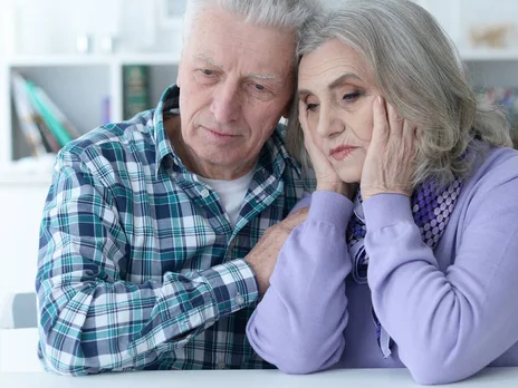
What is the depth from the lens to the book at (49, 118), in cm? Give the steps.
Opposite edges: (26, 81), (70, 141)
Physical size parallel to the image plane ≈ 30.0 cm
Size in pixels = sqrt((70 - 26)^2 + (141 - 81)^2) = 74 px
Focal length ≈ 830 px
Depth = focal length * physical size / size in pixels = 830 * 30.0 / 74 = 336.5 cm
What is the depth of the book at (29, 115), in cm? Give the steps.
Opposite edges: (12, 72), (39, 156)
Physical size parallel to the image plane ≈ 35.3 cm
Size in pixels = sqrt((39 - 12)^2 + (156 - 72)^2) = 88 px
Depth = focal length * physical size / size in pixels = 830 * 35.3 / 88 = 332.9 cm
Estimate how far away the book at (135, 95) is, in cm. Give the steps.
Opposite edges: (128, 65), (129, 118)
Physical size parallel to the image plane ≈ 21.4 cm
Size in pixels = sqrt((129 - 128)^2 + (118 - 65)^2) = 53 px
Depth = focal length * physical size / size in pixels = 830 * 21.4 / 53 = 335.1 cm
